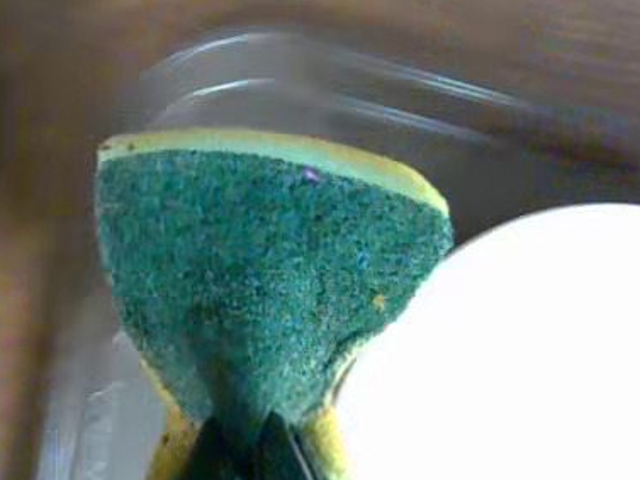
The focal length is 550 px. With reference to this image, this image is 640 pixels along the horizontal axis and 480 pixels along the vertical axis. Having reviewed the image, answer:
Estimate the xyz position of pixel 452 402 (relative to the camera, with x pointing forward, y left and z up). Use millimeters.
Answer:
(202, -46, -58)

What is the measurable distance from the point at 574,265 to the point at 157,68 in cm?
16.3

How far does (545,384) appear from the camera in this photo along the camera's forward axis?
0.698 ft

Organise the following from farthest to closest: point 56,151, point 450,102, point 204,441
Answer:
point 450,102, point 56,151, point 204,441

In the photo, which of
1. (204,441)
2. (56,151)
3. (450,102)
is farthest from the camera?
(450,102)

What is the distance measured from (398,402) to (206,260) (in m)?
0.134

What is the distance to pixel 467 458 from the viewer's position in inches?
8.11

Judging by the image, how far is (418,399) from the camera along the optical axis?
0.198m

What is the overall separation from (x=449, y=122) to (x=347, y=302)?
0.129 meters

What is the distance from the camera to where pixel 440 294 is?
197mm

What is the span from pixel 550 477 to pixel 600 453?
0.073ft

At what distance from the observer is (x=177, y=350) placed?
84 millimetres

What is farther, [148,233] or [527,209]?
[527,209]

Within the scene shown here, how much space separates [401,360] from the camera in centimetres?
19.4

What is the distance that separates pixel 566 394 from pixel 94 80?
0.200 m

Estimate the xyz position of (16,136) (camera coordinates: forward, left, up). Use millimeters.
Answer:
(161, 95, 32)

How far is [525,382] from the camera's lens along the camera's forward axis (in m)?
0.210

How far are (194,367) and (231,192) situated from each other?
2.8cm

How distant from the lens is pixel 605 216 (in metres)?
0.215

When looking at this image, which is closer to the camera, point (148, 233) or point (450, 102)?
point (148, 233)

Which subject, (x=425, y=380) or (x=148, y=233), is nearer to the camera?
(x=148, y=233)

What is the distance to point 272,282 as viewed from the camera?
8.2 cm

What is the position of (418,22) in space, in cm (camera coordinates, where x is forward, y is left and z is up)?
(19.4, -3.3, 7.4)
